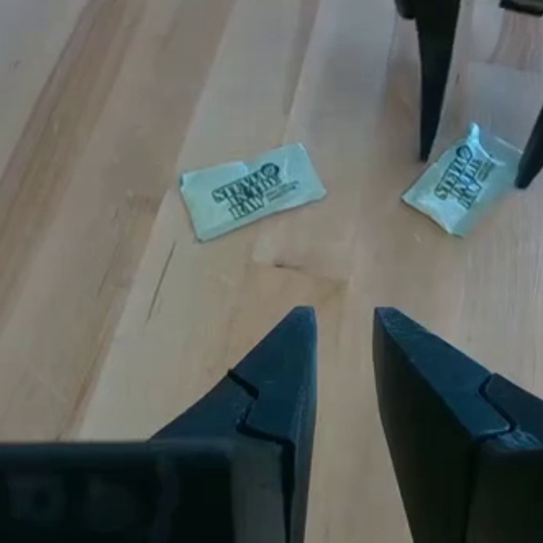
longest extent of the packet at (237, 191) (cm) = 6
